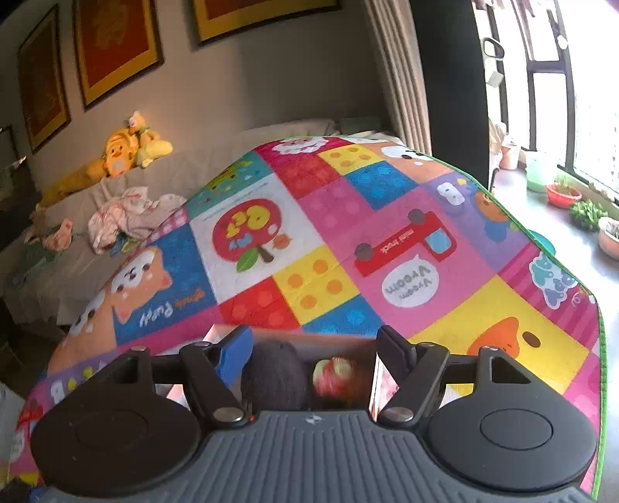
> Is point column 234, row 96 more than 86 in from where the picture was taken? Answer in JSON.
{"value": false}
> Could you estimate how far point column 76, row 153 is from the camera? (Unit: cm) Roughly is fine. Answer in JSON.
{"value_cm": 138}
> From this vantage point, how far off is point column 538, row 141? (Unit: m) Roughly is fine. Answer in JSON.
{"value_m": 2.15}
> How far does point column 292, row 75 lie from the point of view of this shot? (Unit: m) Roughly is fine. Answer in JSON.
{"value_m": 1.12}
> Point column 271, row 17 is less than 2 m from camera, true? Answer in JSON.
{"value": true}
